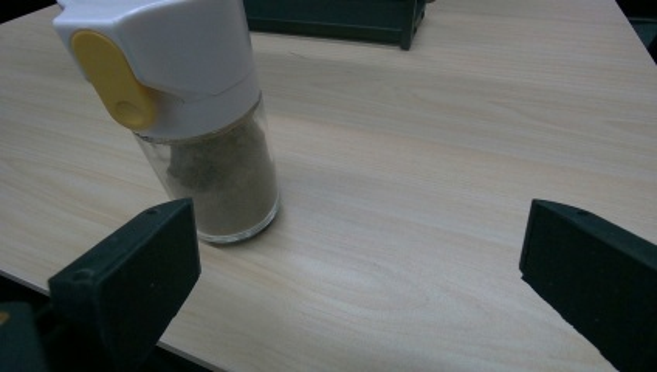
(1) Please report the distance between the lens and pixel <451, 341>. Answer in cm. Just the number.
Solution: 14.6
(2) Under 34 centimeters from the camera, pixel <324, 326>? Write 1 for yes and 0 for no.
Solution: 1
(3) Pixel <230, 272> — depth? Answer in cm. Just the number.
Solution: 17.7
